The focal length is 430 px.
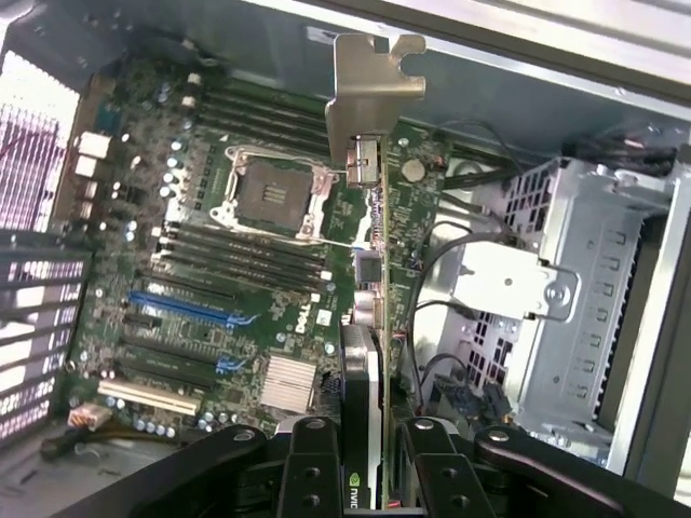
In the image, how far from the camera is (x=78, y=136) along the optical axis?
34.3 centimetres

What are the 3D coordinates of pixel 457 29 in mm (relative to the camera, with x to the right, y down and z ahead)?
(61, -127, 228)

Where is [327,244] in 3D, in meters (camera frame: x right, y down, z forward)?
(-0.015, -0.017, 0.377)

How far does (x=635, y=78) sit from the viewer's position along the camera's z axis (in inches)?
9.27

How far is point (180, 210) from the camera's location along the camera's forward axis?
0.374 metres

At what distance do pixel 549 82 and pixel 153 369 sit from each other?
1.222 ft

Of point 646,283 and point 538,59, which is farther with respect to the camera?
point 646,283

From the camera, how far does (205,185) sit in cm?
37.4

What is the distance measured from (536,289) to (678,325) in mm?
85

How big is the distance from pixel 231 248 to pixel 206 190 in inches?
2.21

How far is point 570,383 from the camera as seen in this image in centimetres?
30.4

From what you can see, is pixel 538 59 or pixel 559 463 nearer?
pixel 559 463

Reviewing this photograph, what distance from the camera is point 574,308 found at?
0.303 meters

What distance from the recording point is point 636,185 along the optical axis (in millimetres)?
246

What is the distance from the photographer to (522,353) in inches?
12.04

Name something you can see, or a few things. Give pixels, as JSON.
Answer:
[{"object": "gpu", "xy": [369, 308]}]

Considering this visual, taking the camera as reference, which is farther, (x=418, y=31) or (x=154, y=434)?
(x=154, y=434)

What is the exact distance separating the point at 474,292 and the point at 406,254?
92mm
